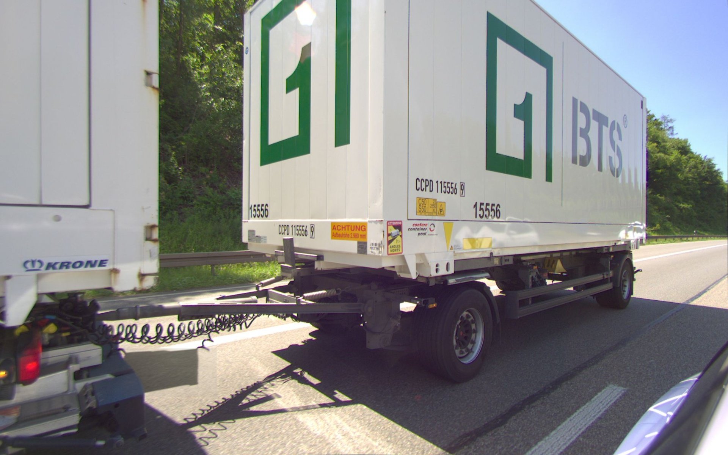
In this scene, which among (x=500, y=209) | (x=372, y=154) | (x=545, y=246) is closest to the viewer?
(x=372, y=154)

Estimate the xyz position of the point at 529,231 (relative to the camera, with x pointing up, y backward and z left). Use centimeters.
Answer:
(-9, -426, -193)

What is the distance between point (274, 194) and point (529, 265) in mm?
3327

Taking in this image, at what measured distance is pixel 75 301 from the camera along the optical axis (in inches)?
275

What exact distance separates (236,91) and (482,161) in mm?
2477

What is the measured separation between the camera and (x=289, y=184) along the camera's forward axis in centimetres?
446

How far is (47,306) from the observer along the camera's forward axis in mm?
6616

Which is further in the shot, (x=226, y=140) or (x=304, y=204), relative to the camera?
(x=304, y=204)

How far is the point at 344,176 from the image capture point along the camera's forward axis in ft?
11.9

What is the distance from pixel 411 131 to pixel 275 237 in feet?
7.96

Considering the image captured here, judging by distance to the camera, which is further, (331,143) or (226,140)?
(331,143)

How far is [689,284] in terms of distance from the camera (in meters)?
9.64

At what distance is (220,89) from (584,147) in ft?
17.1

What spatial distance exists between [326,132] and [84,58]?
241cm

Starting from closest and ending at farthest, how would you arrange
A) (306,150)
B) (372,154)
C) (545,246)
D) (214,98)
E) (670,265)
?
(214,98)
(372,154)
(306,150)
(545,246)
(670,265)

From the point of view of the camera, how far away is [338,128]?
369cm

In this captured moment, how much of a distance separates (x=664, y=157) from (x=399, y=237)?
9192 centimetres

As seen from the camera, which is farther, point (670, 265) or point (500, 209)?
point (670, 265)

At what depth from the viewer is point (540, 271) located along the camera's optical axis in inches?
200

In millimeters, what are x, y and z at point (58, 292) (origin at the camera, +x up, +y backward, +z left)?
(-1283, -7269, 5795)

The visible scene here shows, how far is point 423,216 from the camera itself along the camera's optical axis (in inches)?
122

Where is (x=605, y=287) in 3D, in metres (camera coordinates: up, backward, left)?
(-0.99, -6.00, -3.93)

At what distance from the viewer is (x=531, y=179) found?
429 cm
